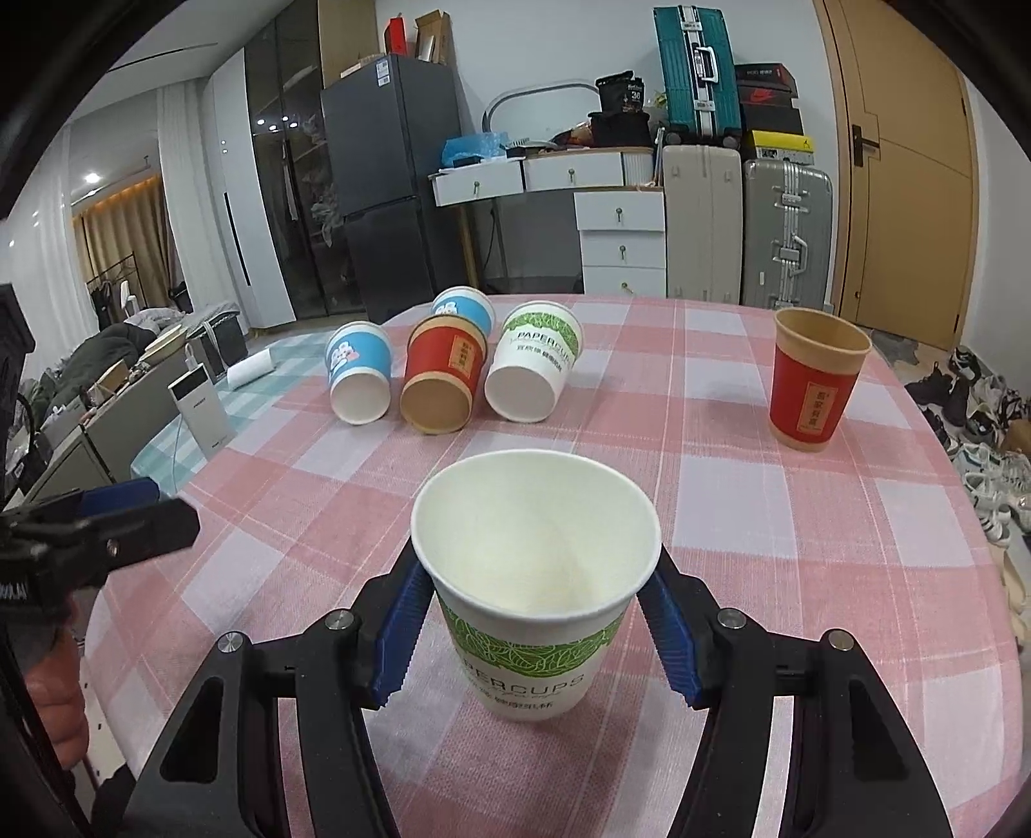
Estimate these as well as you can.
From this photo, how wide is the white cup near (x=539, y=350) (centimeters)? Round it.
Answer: Roughly 6 cm.
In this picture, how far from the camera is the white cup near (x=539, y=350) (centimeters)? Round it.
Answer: 28 cm, roughly.
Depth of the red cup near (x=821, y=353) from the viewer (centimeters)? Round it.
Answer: The depth is 18 cm.
